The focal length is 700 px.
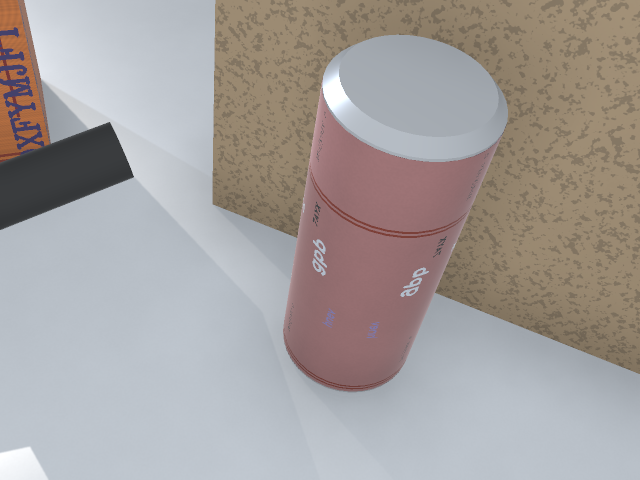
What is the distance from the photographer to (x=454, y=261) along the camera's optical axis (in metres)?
0.300

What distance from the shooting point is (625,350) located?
29.7cm

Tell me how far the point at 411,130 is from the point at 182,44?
270 millimetres

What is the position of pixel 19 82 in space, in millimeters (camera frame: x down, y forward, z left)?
(-67, 298, 127)

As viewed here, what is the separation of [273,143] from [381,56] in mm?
100

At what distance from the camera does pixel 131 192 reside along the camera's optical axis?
33.4 centimetres

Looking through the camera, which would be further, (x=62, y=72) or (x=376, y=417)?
(x=62, y=72)

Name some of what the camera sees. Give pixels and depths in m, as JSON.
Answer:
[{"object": "can", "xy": [385, 202], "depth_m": 0.194}]

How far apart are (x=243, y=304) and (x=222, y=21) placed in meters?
0.116

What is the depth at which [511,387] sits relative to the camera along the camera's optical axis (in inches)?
11.48

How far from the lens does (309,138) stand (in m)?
0.283

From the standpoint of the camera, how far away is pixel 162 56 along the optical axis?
404 millimetres

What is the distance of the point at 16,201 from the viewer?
0.242 meters

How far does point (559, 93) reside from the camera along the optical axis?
228mm

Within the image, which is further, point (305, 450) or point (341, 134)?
point (305, 450)

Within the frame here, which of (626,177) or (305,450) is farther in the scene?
(305,450)

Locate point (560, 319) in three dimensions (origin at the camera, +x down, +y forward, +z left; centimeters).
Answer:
(3.4, 29.9, -10.2)

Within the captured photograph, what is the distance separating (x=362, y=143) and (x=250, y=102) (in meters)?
0.110
